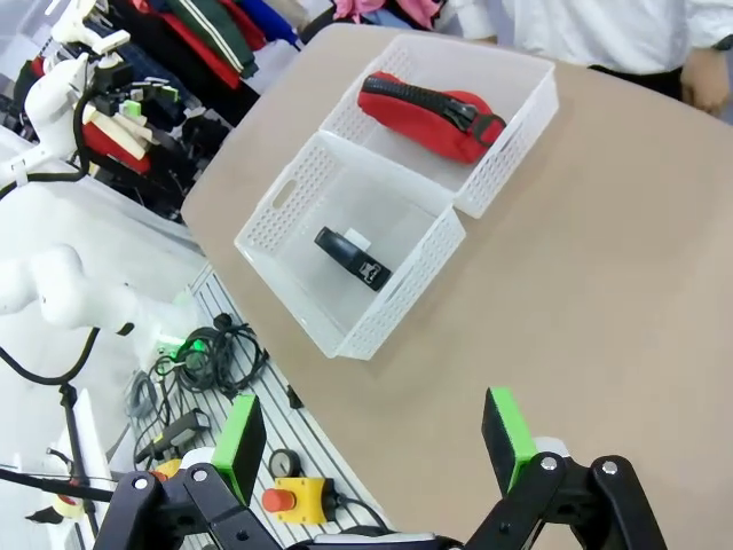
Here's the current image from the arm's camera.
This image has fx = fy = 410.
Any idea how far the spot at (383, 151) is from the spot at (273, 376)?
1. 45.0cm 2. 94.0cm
1
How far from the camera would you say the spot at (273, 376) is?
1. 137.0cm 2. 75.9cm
2
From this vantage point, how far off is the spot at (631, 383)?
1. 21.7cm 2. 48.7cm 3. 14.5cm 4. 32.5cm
4
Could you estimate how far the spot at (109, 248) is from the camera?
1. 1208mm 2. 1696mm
2
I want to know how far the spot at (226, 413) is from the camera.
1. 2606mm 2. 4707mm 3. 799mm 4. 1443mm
3
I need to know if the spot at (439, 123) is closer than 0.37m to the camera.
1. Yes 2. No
2
